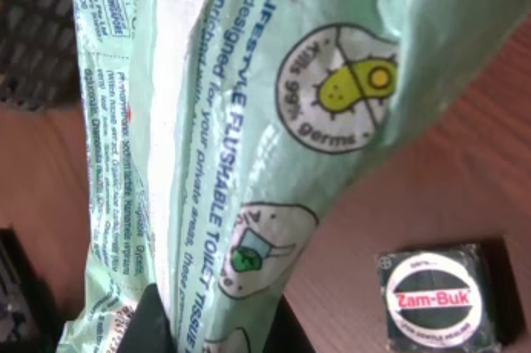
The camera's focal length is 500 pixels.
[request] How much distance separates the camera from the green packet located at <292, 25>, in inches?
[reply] Approx. 2.4 in
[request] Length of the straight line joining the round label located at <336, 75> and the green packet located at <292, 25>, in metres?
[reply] Approx. 0.008 m
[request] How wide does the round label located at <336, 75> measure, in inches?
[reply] Approx. 0.5 in
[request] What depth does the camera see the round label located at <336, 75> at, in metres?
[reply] Approx. 0.060 m
